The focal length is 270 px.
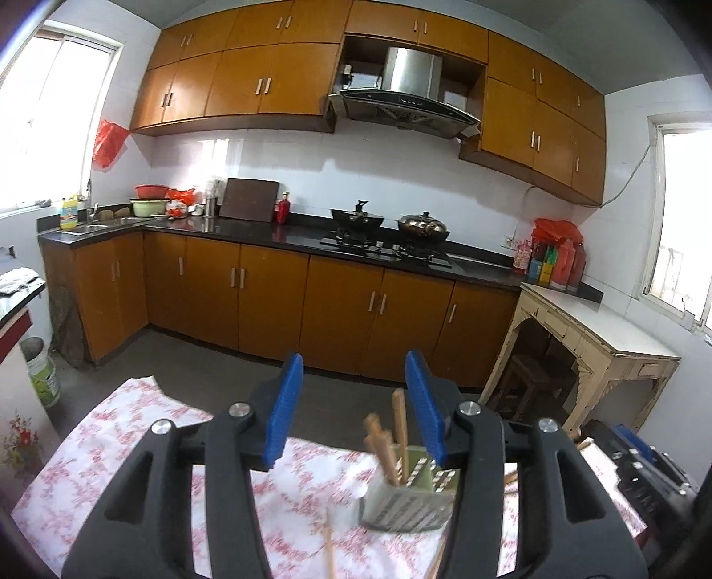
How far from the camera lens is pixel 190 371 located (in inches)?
52.08

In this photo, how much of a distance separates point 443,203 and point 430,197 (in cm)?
10.6

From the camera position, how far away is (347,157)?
1.698 metres

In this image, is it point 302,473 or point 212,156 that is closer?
point 302,473

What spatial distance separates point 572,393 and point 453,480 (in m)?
1.842

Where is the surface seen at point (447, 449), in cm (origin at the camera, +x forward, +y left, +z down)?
(6.5, -2.6, 4.5)

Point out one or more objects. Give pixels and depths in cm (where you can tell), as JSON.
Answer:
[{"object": "floral tablecloth", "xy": [129, 443]}, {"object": "pale green perforated utensil holder", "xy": [412, 495], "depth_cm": 22.8}]

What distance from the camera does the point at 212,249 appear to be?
134.4 centimetres

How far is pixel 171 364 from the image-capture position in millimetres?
1323

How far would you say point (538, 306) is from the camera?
1106 millimetres

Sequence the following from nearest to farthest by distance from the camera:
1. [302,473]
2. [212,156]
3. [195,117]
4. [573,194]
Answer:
[302,473] < [195,117] < [573,194] < [212,156]

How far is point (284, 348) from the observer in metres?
1.521

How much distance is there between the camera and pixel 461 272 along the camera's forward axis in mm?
1383

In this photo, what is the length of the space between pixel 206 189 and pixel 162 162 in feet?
2.164

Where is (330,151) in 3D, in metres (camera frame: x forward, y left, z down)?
(1.690, 0.168, -0.947)

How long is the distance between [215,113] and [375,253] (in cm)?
135.3

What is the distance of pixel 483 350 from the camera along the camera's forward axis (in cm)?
147.1

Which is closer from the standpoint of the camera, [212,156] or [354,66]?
[354,66]
